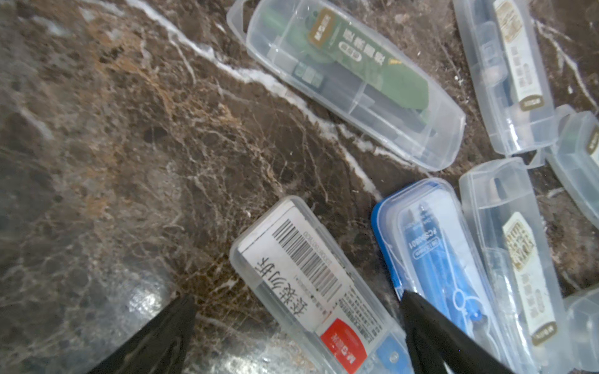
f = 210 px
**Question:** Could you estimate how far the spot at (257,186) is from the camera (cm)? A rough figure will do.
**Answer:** about 11 centimetres

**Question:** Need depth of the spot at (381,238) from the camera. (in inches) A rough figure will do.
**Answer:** about 4 inches

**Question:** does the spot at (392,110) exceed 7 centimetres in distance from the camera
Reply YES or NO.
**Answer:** YES

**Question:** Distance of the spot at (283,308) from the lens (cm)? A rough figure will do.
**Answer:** about 9 centimetres

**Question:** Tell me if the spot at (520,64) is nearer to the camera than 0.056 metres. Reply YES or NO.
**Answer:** NO

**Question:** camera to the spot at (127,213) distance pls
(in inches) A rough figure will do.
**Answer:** about 4 inches

